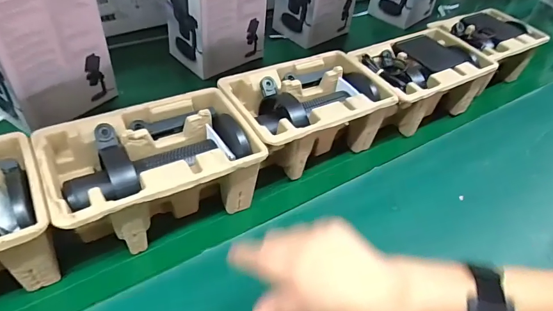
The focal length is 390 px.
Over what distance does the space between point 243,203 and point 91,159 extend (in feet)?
0.625

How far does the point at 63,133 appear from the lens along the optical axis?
1.482 ft

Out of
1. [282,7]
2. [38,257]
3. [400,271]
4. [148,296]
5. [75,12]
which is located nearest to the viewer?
[400,271]

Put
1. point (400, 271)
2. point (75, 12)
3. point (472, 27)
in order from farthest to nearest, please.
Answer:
1. point (472, 27)
2. point (75, 12)
3. point (400, 271)

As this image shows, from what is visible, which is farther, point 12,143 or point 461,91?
point 461,91

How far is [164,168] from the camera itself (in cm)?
42.5

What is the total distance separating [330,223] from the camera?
351 mm

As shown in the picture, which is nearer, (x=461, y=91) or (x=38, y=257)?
(x=38, y=257)

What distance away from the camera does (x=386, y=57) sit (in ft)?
2.193

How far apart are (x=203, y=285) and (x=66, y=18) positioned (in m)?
0.398

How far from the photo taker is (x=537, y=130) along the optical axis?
74.5cm

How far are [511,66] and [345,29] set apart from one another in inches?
14.82

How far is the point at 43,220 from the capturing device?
1.207 feet

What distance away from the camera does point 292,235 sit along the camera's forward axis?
0.356m

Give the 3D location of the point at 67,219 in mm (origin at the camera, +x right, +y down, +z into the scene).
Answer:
(-192, 58, 369)

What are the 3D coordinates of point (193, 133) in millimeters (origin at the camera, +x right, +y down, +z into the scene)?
(-106, -29, 508)

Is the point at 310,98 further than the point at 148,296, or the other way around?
the point at 310,98

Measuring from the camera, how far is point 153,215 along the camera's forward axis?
50.3 cm

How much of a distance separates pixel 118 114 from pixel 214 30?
11.12 inches

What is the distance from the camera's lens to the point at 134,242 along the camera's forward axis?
453mm

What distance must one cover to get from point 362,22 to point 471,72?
1.548ft

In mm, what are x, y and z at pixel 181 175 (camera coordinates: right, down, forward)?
(-101, 21, 422)

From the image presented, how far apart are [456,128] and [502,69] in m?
0.297
